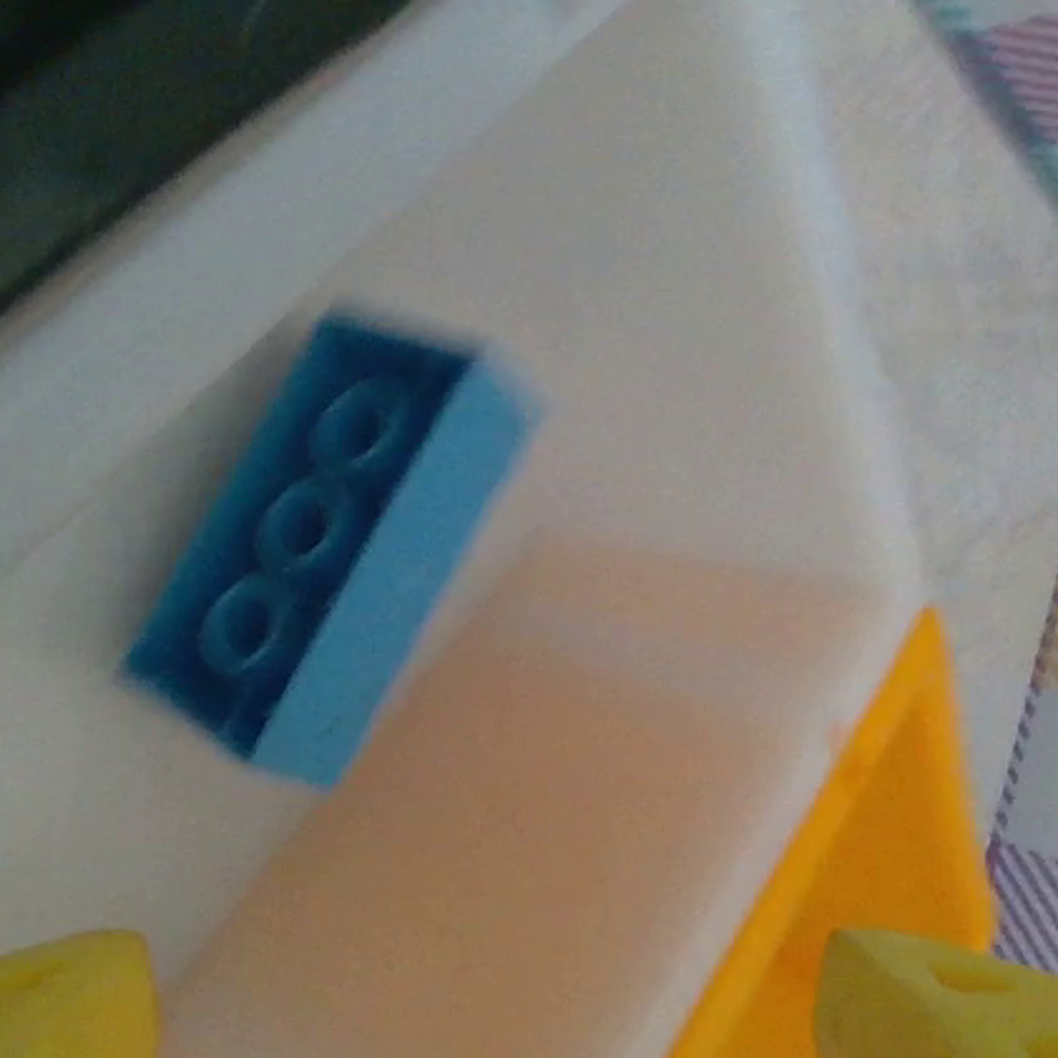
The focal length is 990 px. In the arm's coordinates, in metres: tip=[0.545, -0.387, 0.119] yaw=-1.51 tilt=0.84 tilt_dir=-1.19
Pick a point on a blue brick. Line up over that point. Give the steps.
Blue brick: at (327, 574)
Spot straight below the gripper: (86, 760)
Error right in the image ≈ 0.021 m
Error up in the image ≈ 0.029 m
Image right, in the arm's axes = (cos(yaw), sin(yaw)) = (cos(-1.51), sin(-1.51)) = (0.061, -0.998)
Image up, in the arm's axes = (-sin(yaw), cos(yaw)) = (0.998, 0.061)
Move = error right × image right + error up × image up = 0.021 × (0.061, -0.998) + 0.029 × (0.998, 0.061) = (0.030, -0.019) m
New position = tip + move = (0.545, -0.387) + (0.030, -0.019) = (0.575, -0.406) m
Length of the move = √(0.030² + (-0.019)²) = 0.036 m
Lined up already (within 0.02 m)? 0.036 ≥ 0.02, so no
